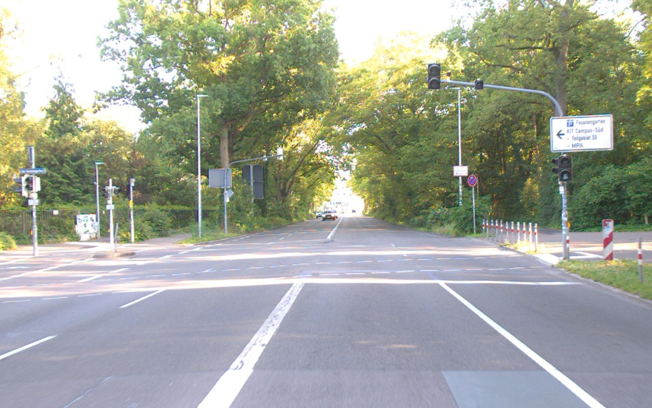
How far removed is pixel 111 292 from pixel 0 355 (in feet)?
25.0

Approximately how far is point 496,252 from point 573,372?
19749 millimetres

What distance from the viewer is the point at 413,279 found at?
1655 cm

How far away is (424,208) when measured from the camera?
62.0 meters

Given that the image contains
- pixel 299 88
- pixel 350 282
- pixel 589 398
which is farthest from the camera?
pixel 299 88

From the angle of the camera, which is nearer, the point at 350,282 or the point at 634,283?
the point at 634,283

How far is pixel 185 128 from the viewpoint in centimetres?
4853

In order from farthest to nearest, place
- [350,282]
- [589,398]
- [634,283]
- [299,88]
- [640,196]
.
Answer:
1. [299,88]
2. [640,196]
3. [350,282]
4. [634,283]
5. [589,398]

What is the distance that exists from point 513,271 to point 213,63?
45466mm

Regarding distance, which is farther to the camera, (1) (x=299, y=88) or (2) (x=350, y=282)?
(1) (x=299, y=88)

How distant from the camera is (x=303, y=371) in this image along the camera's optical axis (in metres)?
7.01

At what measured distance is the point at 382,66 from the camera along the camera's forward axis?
7049 centimetres

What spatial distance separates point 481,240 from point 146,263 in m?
16.2

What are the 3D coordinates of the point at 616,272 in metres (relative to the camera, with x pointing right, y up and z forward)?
(6.46, -1.45, 16.00)

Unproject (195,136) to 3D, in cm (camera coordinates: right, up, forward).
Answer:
(-853, 419, 4864)

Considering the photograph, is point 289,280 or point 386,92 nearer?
point 289,280

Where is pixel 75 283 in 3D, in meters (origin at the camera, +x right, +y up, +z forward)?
(-6.58, -1.99, 19.78)

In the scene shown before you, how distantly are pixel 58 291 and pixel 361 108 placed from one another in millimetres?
52185

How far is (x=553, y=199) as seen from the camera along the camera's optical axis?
45931mm

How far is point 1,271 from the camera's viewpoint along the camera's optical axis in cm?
2509

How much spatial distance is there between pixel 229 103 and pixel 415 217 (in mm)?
21523

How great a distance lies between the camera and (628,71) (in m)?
42.6

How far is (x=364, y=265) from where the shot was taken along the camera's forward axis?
2073 cm
